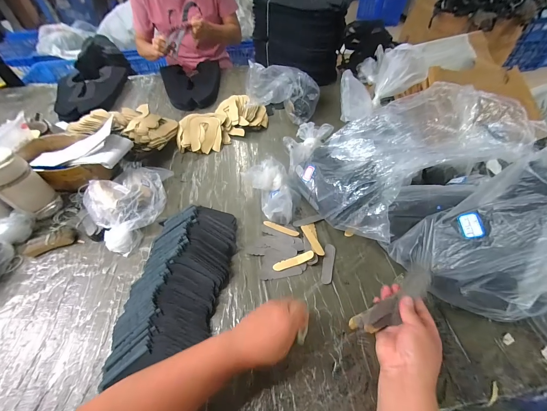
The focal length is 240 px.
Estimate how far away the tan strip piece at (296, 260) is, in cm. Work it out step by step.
Opposite edges: (273, 269), (314, 254)
Real size ≈ 8.8 cm
Size in the image = √((314 − 273)² + (269 − 254)²) = 44 px
Depth = focal length × real size ÷ size in the image = 240 × 8.8 ÷ 44 = 48.0 cm
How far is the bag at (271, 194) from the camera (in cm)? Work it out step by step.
Opposite edges: (254, 165), (289, 223)
Real size ≈ 15.9 cm
Size in the image = √((289 − 254)² + (223 − 165)²) = 68 px
Depth = focal length × real size ÷ size in the image = 240 × 15.9 ÷ 68 = 56.1 cm
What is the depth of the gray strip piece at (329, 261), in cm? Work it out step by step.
Opposite edges: (331, 244), (325, 284)
Real size ≈ 8.1 cm
Size in the image = √((331 − 325)² + (284 − 244)²) = 40 px
Depth = focal length × real size ÷ size in the image = 240 × 8.1 ÷ 40 = 48.6 cm
